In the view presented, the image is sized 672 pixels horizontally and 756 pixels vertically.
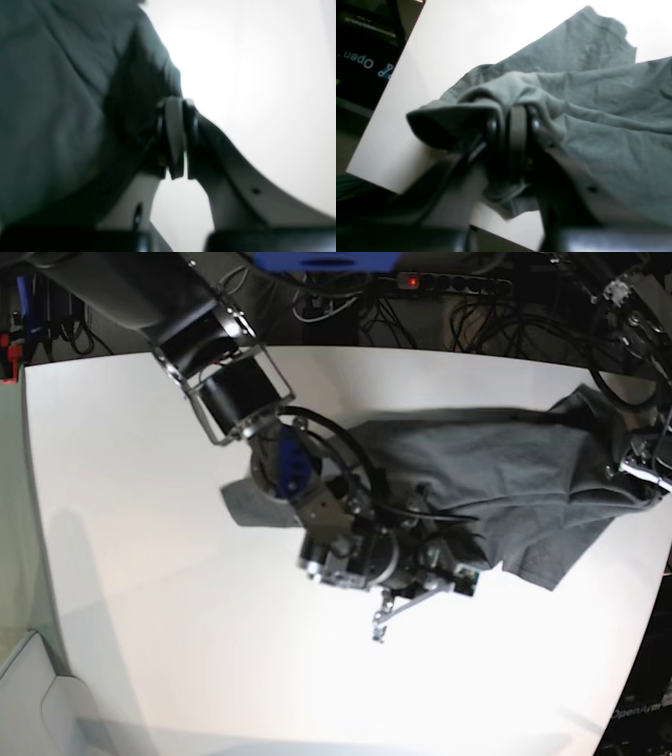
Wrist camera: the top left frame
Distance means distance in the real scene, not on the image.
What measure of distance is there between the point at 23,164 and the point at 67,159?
3.7 cm

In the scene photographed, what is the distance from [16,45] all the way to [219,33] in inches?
9.72

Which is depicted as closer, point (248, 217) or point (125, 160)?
point (248, 217)

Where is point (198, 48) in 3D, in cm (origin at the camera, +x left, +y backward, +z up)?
(-4.5, -27.1, 11.1)

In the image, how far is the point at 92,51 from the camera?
21.1cm

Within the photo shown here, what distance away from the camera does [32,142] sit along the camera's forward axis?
191 mm

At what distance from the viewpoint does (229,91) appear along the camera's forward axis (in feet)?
0.941

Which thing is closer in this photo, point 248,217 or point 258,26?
point 248,217

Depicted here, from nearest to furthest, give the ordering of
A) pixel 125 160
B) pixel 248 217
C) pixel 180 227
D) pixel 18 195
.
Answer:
pixel 248 217 → pixel 125 160 → pixel 18 195 → pixel 180 227

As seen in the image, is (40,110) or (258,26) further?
(258,26)

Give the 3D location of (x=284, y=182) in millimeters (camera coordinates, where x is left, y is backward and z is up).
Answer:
(-205, -323, -99)

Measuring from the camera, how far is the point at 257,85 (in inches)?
12.04

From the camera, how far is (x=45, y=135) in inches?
7.63

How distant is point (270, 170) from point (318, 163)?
0.420ft

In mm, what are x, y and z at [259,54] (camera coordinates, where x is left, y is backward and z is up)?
(-152, -307, 118)

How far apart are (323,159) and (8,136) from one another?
0.494 metres

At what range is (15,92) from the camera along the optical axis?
0.623 ft

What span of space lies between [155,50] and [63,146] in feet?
0.468

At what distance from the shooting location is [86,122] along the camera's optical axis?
0.676ft

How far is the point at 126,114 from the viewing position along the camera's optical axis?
0.216 metres

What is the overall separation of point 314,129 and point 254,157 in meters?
0.157

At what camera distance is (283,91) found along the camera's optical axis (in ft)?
1.064

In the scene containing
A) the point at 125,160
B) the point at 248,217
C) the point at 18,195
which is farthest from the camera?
the point at 18,195
